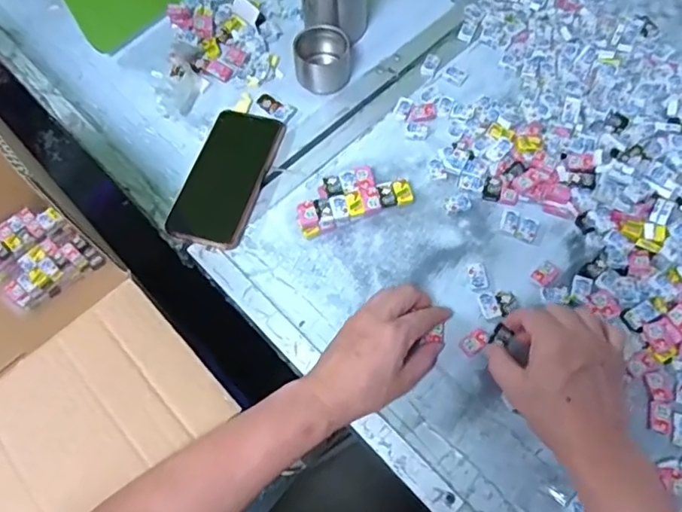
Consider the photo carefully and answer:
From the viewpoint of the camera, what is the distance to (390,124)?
64.9 cm

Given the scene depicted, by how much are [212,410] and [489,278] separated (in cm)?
28.6

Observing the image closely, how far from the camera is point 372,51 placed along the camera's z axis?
0.698 meters

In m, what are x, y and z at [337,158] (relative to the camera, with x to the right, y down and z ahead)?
(-0.004, -0.108, 0.634)

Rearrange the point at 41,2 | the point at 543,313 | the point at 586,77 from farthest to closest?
the point at 41,2 > the point at 586,77 > the point at 543,313

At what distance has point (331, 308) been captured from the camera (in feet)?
1.845

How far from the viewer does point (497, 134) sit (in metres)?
0.615

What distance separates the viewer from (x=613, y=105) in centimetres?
60.7

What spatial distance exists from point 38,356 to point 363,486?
0.332m

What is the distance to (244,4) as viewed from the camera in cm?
70.9

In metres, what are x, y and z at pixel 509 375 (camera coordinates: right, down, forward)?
(0.135, 0.096, 0.459)

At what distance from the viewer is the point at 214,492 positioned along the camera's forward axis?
0.401 metres

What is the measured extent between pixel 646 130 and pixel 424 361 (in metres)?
0.333

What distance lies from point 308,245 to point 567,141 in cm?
29.0

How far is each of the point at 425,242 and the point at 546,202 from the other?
13.2 centimetres

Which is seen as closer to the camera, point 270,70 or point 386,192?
point 386,192

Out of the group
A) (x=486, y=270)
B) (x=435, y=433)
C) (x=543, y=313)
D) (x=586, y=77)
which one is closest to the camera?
(x=543, y=313)

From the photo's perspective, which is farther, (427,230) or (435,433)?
(427,230)

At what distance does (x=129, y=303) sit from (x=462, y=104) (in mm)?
414

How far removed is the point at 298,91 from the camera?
670 millimetres

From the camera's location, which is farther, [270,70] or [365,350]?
[270,70]

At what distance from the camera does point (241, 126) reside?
0.651 metres

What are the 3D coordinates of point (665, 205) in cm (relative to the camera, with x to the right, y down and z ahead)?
(31.1, -4.8, 54.8)
